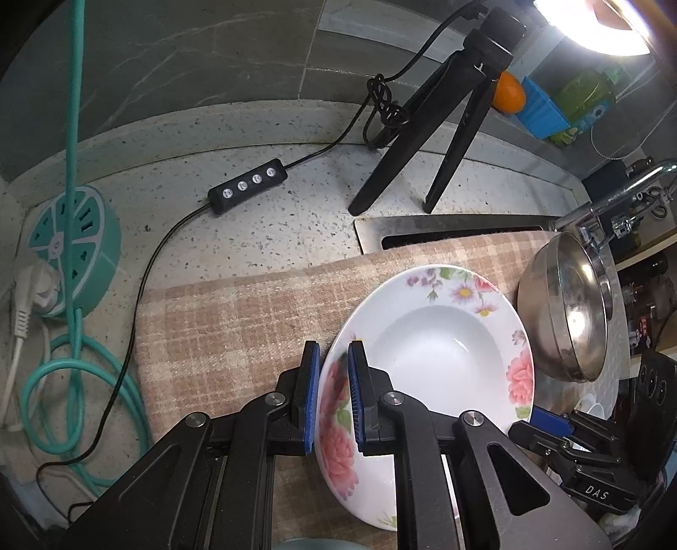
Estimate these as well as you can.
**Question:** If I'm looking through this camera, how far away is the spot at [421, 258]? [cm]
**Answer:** Looking through the camera, the spot at [421, 258] is about 19.7 cm away.

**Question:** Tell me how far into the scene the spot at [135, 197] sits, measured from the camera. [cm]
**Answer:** In this image, the depth of the spot at [135, 197] is roughly 17.6 cm.

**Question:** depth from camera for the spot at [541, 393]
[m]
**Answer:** In this image, the depth of the spot at [541, 393] is roughly 0.193 m.

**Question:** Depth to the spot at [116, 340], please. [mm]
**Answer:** From where the picture was taken, the spot at [116, 340] is about 141 mm away.

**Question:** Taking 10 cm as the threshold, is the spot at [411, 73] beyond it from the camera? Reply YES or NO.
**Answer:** YES

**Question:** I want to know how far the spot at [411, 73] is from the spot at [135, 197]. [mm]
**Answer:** Going straight from the spot at [411, 73] to the spot at [135, 197] covers 308 mm.

